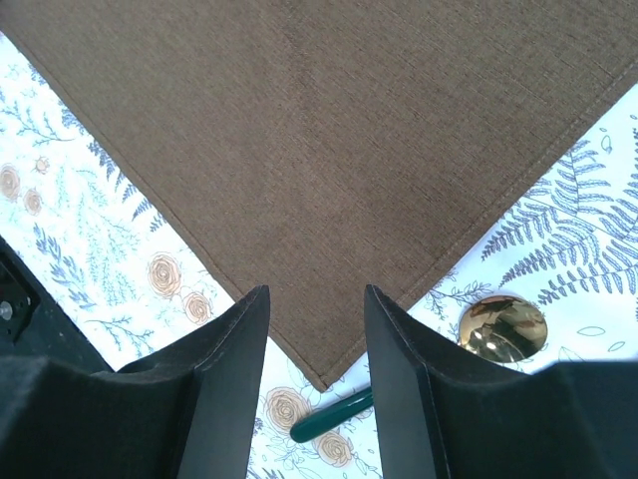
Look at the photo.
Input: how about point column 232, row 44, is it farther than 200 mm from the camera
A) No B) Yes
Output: B) Yes
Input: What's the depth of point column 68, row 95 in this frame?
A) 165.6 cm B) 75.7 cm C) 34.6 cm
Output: C) 34.6 cm
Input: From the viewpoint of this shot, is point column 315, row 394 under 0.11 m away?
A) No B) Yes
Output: A) No
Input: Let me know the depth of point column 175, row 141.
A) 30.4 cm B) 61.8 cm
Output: A) 30.4 cm
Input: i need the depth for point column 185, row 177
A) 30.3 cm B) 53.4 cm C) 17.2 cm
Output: A) 30.3 cm
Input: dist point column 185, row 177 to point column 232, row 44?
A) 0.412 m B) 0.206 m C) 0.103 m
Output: C) 0.103 m
